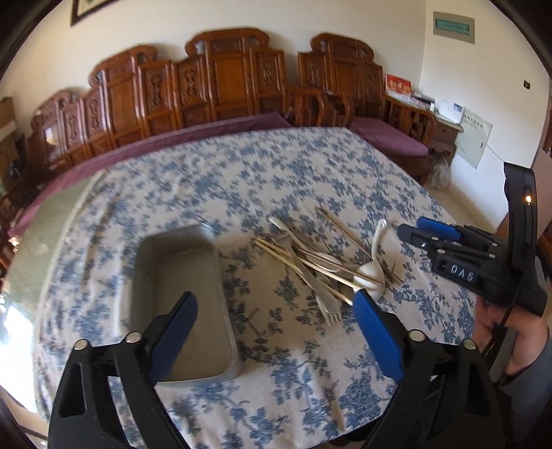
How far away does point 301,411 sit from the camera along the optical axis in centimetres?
17.2

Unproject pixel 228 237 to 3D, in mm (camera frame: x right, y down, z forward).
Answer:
(-78, 5, 345)

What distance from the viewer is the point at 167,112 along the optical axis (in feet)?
3.33

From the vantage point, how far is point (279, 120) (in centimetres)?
108.7

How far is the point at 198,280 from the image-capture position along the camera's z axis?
0.29 meters

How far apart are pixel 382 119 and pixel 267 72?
0.93m

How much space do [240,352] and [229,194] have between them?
1.002 ft

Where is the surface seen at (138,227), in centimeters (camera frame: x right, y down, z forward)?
(-27.5, -1.5, 36.1)

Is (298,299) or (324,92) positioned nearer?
(298,299)

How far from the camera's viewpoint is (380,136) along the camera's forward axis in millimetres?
949

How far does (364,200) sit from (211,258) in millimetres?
326

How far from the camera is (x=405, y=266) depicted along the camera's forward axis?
0.997 ft

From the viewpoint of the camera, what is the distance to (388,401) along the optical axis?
6.58 inches

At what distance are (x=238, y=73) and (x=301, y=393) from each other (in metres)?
1.44

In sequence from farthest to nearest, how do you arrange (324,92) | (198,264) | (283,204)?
(324,92), (283,204), (198,264)

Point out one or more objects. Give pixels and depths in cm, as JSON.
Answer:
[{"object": "tablecloth", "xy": [304, 165], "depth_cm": 51.2}]

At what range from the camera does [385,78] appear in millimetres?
1167

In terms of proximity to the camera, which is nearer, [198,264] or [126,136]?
[198,264]
